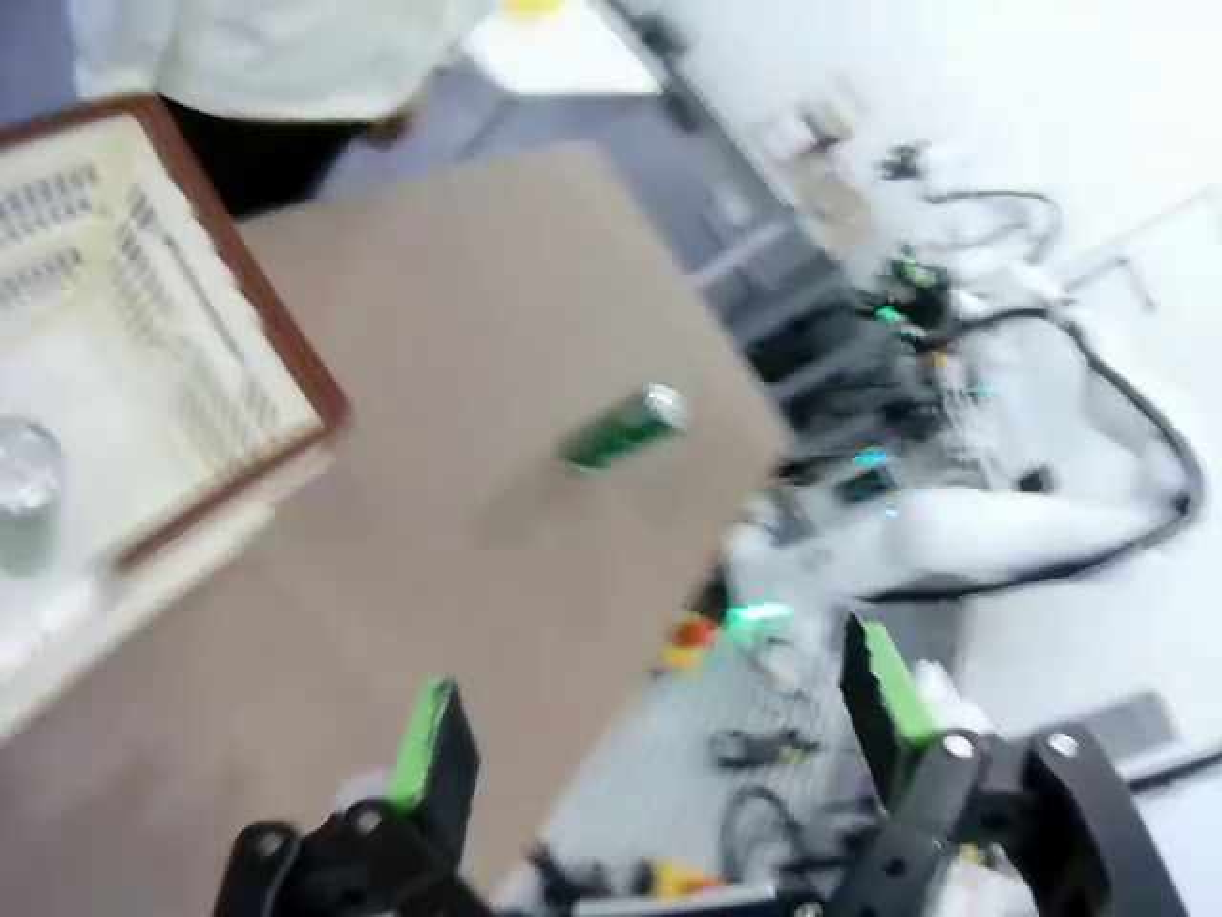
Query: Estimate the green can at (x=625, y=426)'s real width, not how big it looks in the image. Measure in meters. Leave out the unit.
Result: 0.049
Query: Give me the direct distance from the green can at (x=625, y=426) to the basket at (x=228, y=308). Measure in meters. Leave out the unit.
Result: 0.414
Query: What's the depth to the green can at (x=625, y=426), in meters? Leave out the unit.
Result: 0.673
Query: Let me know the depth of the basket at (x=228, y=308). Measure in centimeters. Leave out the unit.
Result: 32.4
